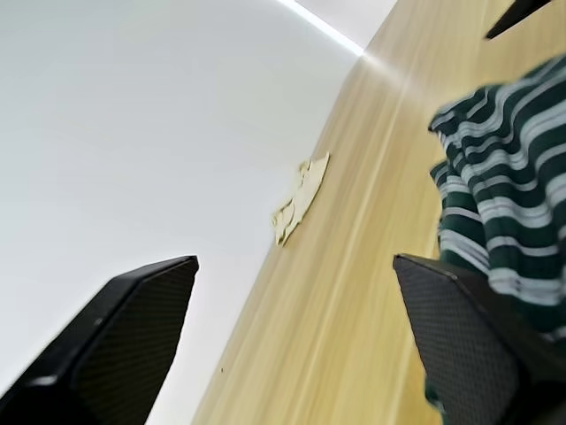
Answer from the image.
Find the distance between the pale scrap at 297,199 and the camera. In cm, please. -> I'd estimate 63.4 cm.
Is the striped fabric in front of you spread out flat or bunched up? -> Bunched up
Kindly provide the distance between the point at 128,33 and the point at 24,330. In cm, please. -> About 65.7 cm apart.
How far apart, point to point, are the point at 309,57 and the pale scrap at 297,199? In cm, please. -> 46.5 cm
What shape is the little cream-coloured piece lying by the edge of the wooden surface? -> It is an irregular, elongated shape with a ragged edge on one side.
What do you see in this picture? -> A light wooden surface meets a plain white area, with a small pale scrap near the border, a dark green and white striped cloth on the right, and dark gripper fingers at the bottom.
